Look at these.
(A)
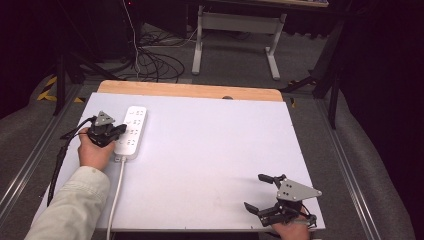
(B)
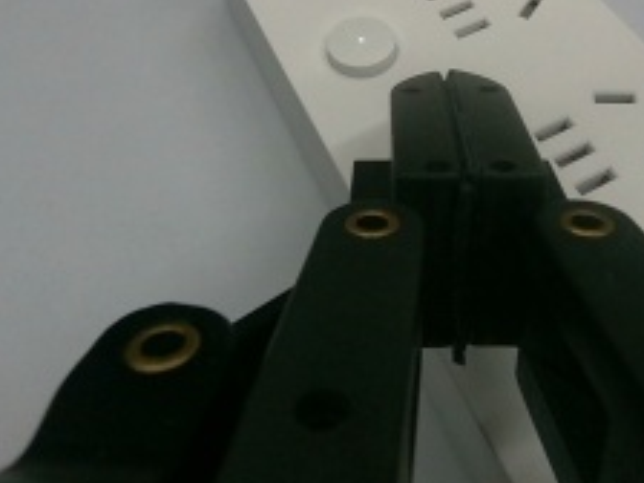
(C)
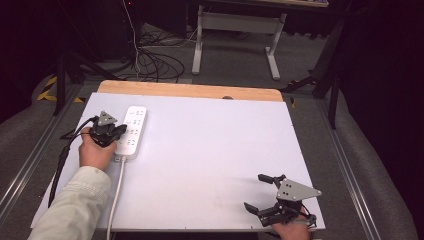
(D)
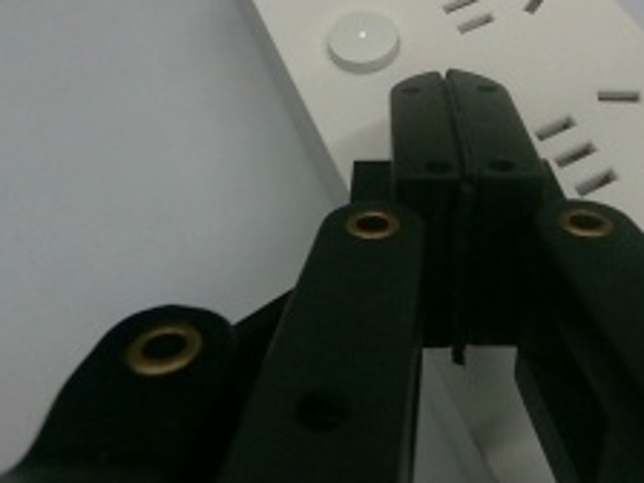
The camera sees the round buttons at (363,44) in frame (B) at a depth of 0.128 m.
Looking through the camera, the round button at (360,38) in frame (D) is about 0.127 m away.
